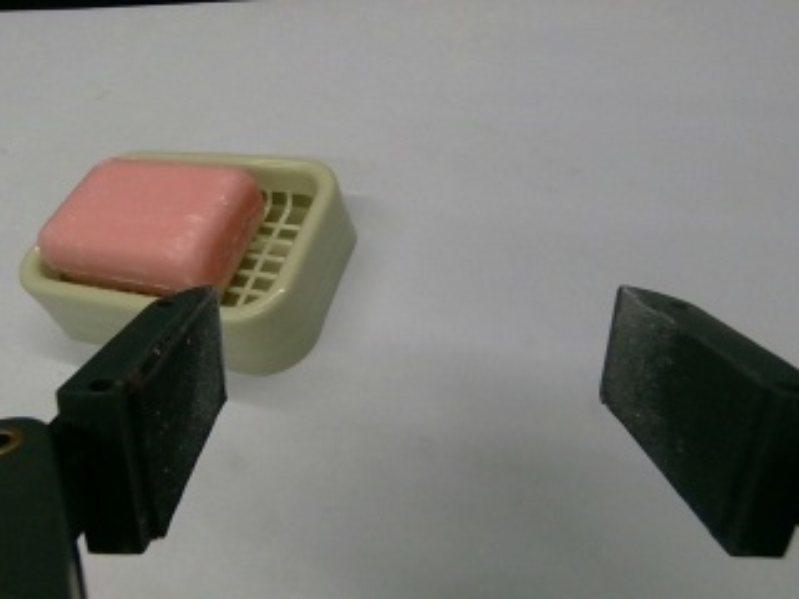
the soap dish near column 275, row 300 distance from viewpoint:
18.3 centimetres
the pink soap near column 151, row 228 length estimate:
7.8 centimetres
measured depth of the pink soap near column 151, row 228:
19.7 centimetres
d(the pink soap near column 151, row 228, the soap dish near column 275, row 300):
5.6 centimetres
